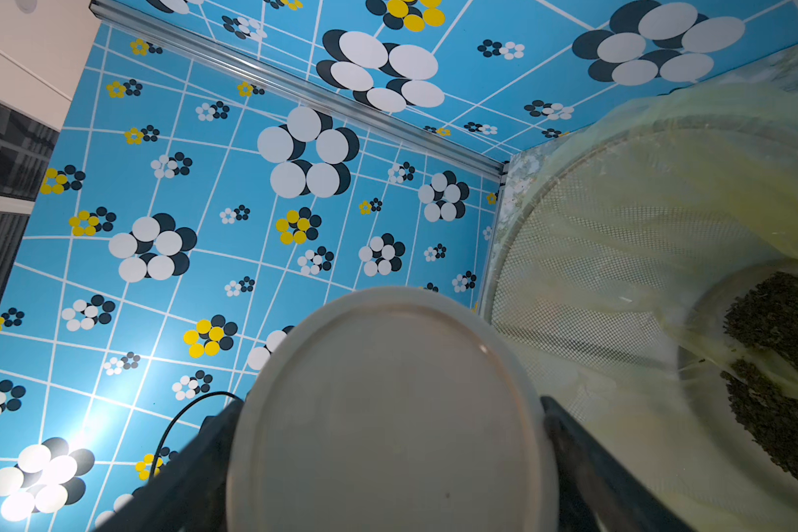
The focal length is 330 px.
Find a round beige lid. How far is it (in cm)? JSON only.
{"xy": [419, 411], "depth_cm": 8.6}
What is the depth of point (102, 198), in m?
0.67
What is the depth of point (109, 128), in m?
0.68
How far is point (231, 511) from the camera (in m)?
0.07
